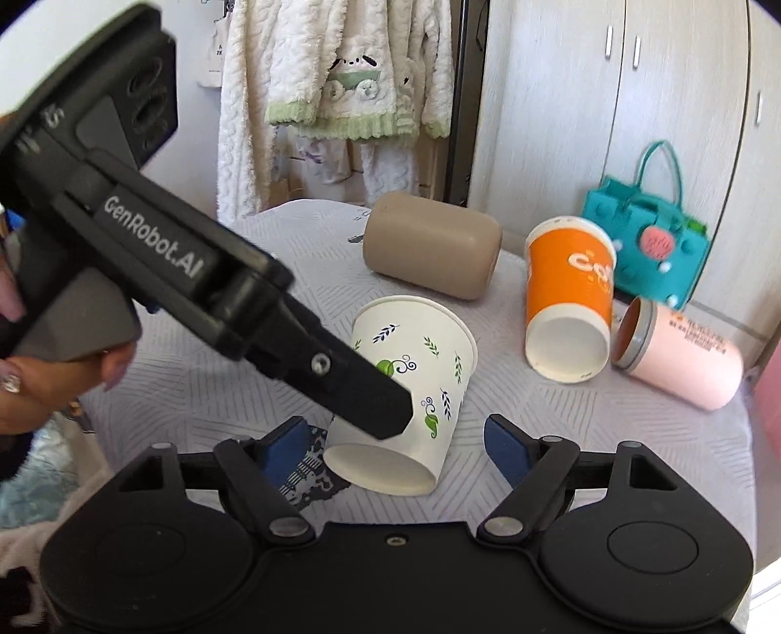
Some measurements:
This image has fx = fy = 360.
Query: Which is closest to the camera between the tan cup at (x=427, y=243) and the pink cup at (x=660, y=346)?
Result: The pink cup is closer to the camera.
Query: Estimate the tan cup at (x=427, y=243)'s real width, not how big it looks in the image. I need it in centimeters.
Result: That'd be about 7.1cm.
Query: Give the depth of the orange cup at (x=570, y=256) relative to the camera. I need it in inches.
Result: It's 9.6in away.
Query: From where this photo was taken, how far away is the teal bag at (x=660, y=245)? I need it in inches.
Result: Looks like 22.4in.
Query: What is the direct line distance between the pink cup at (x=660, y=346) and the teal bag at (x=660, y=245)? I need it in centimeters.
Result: About 53.5cm.
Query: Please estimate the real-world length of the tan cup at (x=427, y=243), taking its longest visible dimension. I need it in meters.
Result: Estimated 0.107m.
